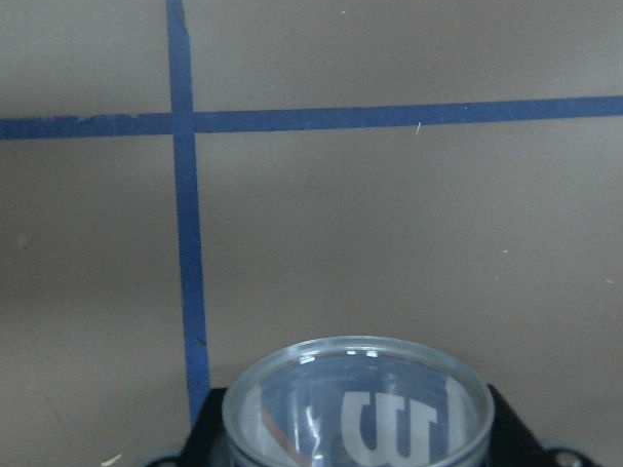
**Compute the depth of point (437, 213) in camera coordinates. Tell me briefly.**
The camera is 0.224 m from point (437, 213).

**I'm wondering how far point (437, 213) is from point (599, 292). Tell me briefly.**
It's about 0.089 m.

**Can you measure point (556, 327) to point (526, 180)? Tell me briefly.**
I get 0.072 m.

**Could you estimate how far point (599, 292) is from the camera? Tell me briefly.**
0.229 m, roughly.

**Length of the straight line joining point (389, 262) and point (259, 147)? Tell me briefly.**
Close to 0.080 m.

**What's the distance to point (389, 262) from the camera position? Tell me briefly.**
About 0.221 m.

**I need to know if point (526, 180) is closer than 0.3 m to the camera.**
yes

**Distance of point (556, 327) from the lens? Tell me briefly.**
I'd estimate 0.227 m.

